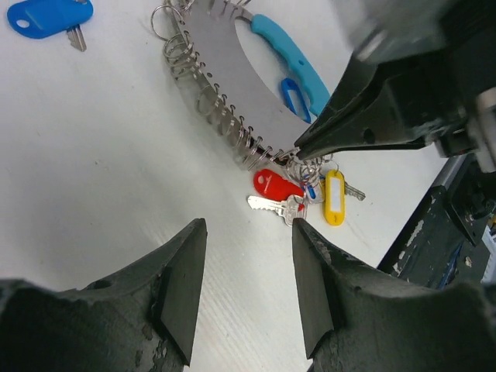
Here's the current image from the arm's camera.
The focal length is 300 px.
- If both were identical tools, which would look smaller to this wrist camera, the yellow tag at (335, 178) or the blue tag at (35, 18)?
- The yellow tag.
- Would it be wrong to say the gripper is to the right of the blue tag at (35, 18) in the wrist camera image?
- No.
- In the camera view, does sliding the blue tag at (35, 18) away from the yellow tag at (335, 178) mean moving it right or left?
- Left.
